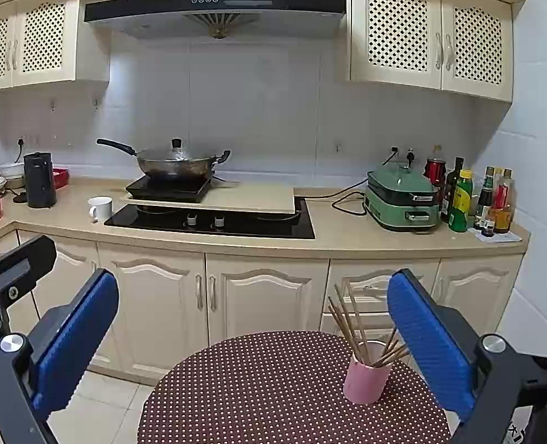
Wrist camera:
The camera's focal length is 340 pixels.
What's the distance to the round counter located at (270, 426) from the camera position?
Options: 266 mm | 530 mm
530 mm
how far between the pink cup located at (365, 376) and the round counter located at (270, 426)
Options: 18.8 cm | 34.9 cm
18.8 cm
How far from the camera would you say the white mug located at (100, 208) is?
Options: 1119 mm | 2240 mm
1119 mm
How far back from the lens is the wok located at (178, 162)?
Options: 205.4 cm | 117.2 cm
117.2 cm
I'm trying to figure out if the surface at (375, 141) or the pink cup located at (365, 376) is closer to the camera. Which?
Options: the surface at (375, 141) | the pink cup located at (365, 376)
the pink cup located at (365, 376)
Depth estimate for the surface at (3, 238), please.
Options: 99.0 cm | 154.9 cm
99.0 cm
